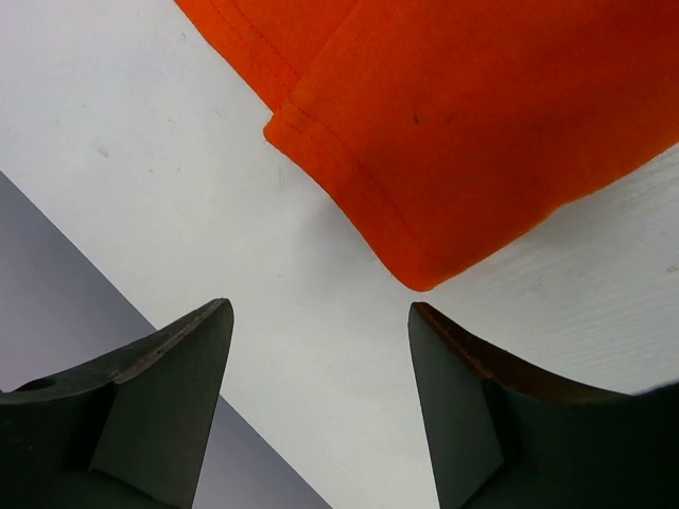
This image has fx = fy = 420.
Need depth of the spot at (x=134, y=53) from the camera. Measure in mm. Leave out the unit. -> 182
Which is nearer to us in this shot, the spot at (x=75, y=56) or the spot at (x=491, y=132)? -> spot at (x=491, y=132)
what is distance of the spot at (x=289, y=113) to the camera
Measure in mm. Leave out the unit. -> 155
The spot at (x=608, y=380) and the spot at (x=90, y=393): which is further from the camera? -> spot at (x=608, y=380)
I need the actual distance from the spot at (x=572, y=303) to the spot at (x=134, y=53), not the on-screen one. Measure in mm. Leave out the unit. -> 213
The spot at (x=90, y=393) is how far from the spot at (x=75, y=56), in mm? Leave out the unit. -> 197
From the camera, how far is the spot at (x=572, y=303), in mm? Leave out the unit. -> 161
